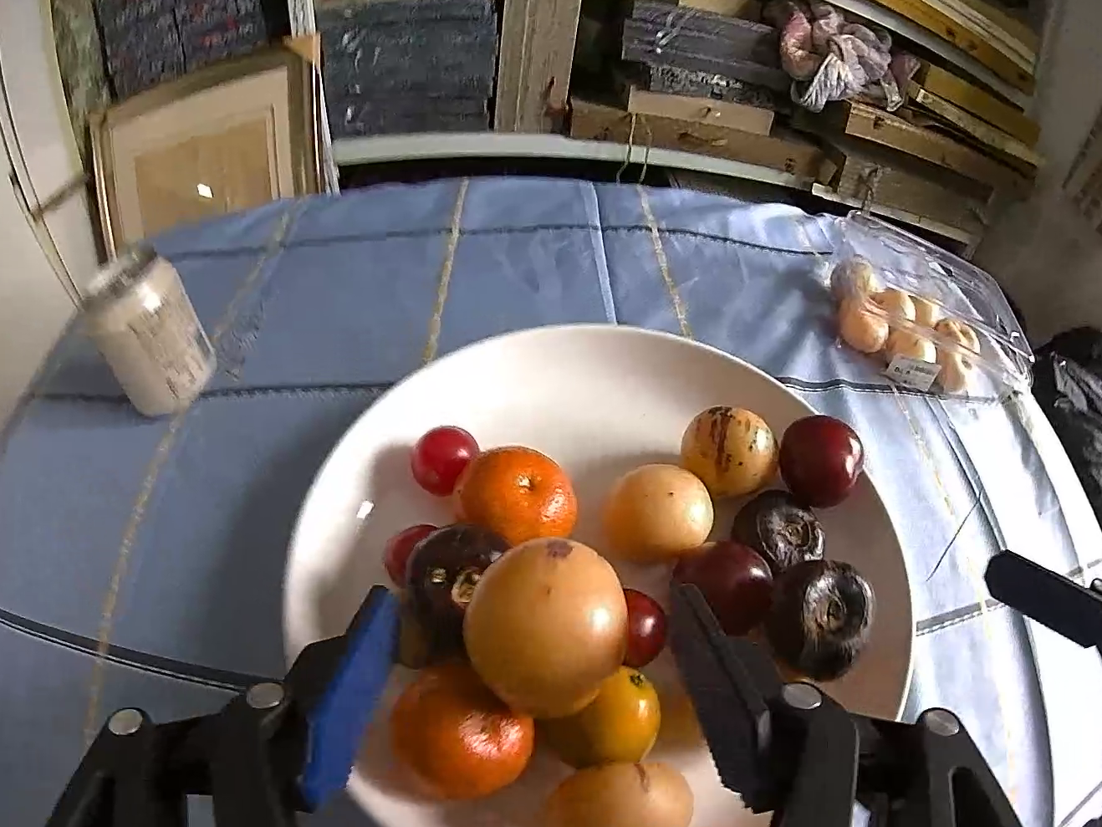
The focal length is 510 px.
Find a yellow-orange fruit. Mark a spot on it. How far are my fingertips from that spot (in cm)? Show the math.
Where the fingertips would meet: pixel (535, 596), depth ≈ 13.1 cm
Yellow-orange fruit: pixel (547, 625), depth ≈ 10.3 cm
Forward = object depth - fingertip depth = 10.3 - 13.1 = -2.8 cm
Right of the fingertips ≈ 0.2 cm
Down from the fingertips ≈ -0.1 cm
Straight-line distance = sqrt(forward^2 + right^2 + down^2) = sqrt((-2.8)^2 + 0.2^2 + (-0.1)^2) = 2.8 cm
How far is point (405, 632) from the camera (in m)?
0.165
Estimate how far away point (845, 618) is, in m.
0.146
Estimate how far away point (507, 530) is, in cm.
18.0
